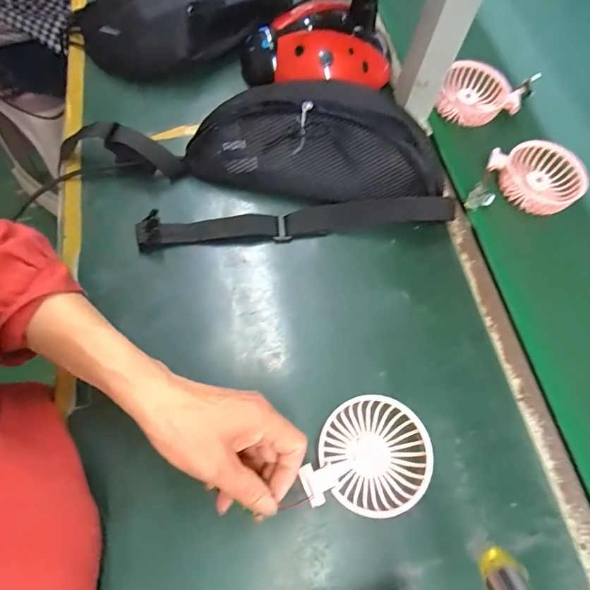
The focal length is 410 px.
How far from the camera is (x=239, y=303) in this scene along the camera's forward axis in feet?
1.332

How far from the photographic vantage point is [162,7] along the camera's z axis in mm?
489

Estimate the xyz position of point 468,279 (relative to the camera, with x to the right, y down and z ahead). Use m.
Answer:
(0.182, -0.016, 0.427)

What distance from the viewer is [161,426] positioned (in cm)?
26.8

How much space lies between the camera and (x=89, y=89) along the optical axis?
1.775 ft

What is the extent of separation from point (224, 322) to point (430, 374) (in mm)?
204

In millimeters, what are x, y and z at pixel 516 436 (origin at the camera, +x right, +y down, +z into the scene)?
(197, 126, 361)

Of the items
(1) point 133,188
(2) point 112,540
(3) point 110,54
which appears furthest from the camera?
(3) point 110,54

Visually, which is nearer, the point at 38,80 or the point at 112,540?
the point at 112,540

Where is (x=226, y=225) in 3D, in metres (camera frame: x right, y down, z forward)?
(-0.072, -0.073, 0.429)

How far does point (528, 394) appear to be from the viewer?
1.251 feet

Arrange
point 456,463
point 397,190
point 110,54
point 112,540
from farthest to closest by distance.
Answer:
point 110,54 → point 397,190 → point 456,463 → point 112,540

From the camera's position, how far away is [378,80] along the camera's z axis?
51.4cm

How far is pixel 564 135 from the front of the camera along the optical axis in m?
0.700

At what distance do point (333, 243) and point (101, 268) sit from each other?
0.781 ft

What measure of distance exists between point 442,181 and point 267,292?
9.40 inches

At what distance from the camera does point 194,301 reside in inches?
16.06

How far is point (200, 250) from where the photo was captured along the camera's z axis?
0.427 m

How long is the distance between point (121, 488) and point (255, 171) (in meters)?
0.332

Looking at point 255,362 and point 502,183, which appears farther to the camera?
point 502,183

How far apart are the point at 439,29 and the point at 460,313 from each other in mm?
280

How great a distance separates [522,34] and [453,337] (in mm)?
565
